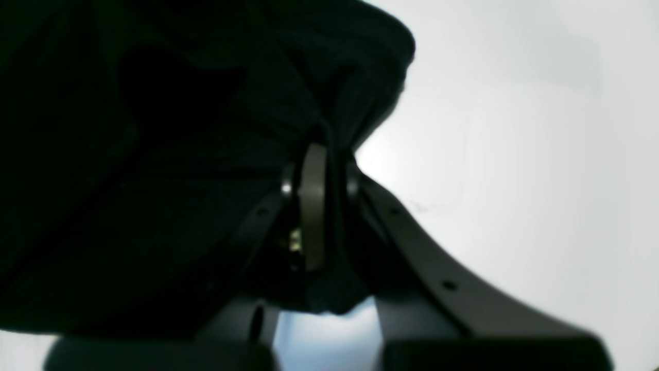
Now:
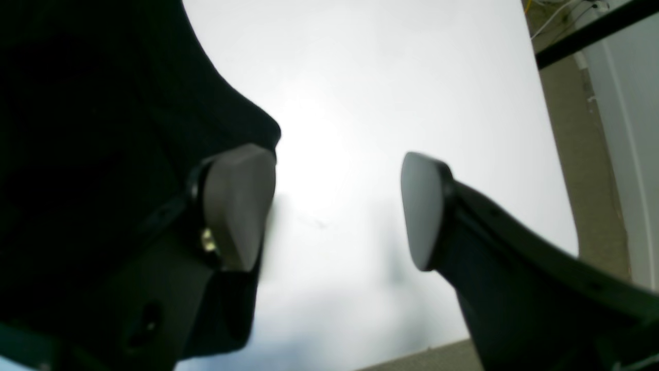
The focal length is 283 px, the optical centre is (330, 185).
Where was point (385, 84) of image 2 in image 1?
out of view
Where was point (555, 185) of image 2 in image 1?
out of view
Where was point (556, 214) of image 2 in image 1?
out of view
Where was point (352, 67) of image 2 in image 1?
out of view
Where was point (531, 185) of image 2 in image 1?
out of view
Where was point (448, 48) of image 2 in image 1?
out of view
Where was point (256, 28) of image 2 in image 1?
out of view
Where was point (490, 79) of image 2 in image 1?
out of view
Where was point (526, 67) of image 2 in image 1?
out of view
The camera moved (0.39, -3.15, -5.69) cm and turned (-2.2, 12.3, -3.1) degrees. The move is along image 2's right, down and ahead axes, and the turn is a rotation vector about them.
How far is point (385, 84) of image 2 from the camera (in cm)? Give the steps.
Same point in image 1: out of view, so can't triangulate
Depth by eye: about 20.2 cm
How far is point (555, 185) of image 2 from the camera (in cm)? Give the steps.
Same point in image 1: out of view, so can't triangulate
Depth by eye: about 21.8 cm
